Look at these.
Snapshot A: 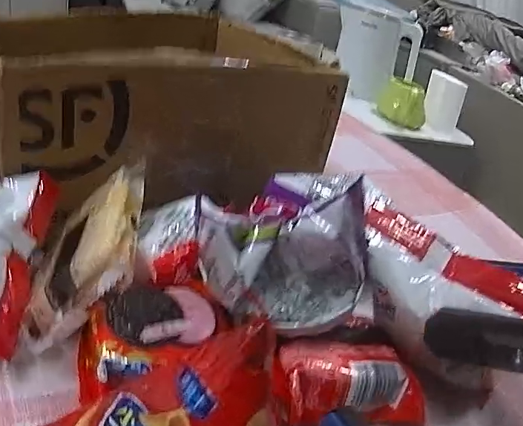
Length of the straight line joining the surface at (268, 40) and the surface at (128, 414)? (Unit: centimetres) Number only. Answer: 35.2
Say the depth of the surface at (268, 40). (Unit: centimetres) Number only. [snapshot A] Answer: 40.2
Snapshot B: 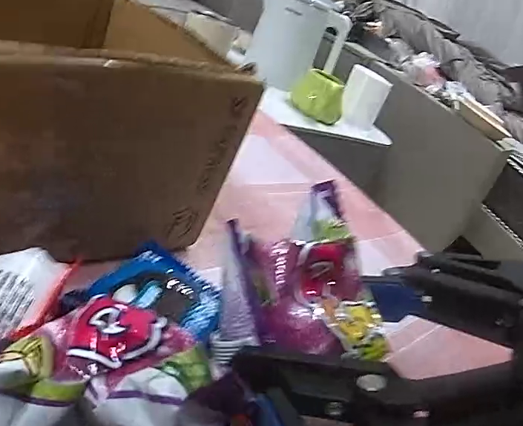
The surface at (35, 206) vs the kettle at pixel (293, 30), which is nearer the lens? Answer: surface at (35, 206)
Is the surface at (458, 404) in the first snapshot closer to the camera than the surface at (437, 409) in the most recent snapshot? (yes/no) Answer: no
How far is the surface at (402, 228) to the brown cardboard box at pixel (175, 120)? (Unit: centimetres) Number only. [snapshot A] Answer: 15.4
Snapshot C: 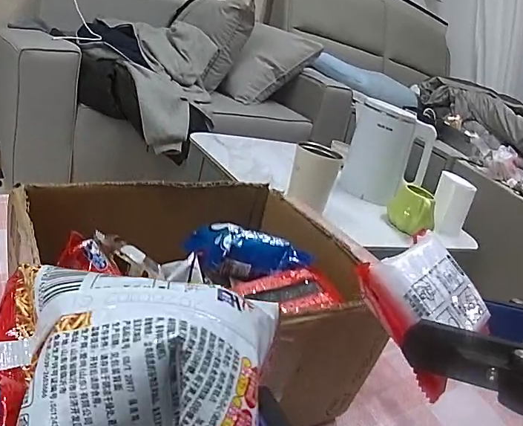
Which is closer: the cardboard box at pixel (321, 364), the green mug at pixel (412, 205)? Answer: cardboard box
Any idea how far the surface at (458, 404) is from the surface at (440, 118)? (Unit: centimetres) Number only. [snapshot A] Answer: 119.6
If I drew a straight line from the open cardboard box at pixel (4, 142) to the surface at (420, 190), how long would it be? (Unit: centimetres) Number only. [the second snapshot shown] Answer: 148.7
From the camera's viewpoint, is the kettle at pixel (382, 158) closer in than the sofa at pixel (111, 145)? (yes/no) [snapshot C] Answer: yes
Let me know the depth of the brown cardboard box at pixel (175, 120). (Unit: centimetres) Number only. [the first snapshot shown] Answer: 28.8
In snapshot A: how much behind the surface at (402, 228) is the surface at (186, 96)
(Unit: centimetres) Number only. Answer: 4.4
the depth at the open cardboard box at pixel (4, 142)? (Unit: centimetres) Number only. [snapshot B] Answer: 17.6
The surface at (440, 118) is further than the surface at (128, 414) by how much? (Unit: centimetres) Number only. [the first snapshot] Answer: 116.4
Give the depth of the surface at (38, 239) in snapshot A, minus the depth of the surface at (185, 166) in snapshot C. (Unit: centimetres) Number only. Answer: -158.2
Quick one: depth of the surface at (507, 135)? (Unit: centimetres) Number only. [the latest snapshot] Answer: 258.2
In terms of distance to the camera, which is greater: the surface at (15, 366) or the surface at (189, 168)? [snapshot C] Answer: surface at (189, 168)
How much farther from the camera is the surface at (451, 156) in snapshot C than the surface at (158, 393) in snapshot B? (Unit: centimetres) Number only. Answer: 153.7
